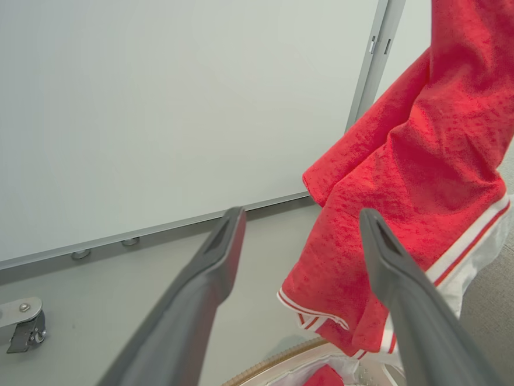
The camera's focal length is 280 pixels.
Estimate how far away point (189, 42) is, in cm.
46.9
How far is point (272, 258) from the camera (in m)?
0.721
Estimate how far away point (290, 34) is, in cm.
55.3
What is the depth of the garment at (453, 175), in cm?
19.2
